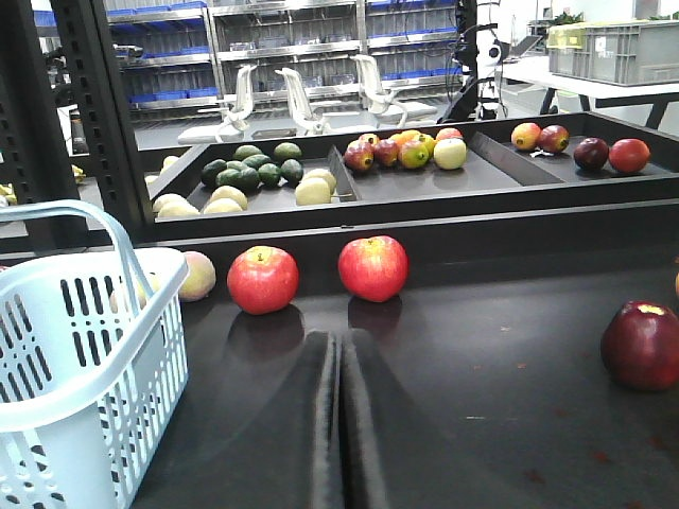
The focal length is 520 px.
Input: To point my fingers straight at the basket at (92,375), up or down in my image?
Output: down
Input: With 30 centimetres more along my pointing direction, would I still be short of the basket at (92,375)?
Output: nope
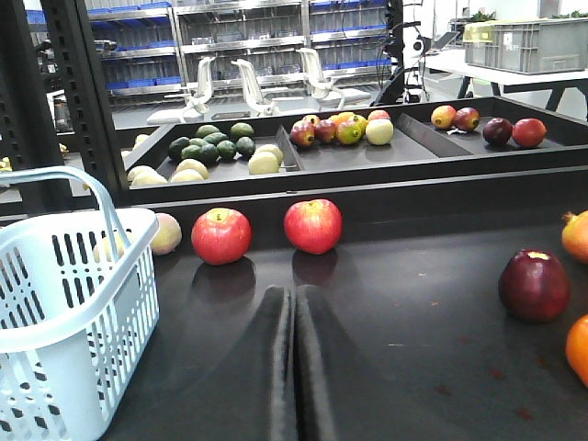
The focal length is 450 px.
Input: With 40 centimetres more along my pointing direction, would I still be short of the basket at (80,310)?
Output: nope
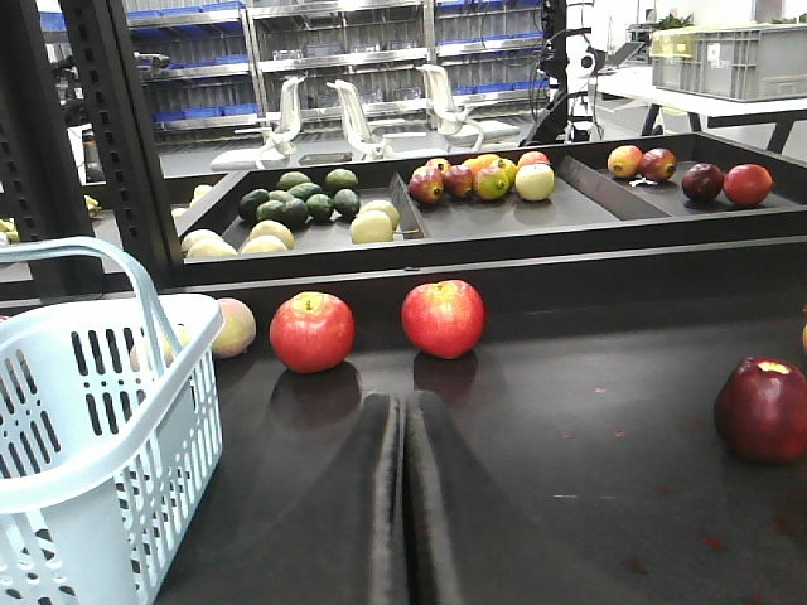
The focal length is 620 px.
Input: With 40 centimetres more along my pointing direction, would I still be short of the basket at (73,488)?
Output: nope
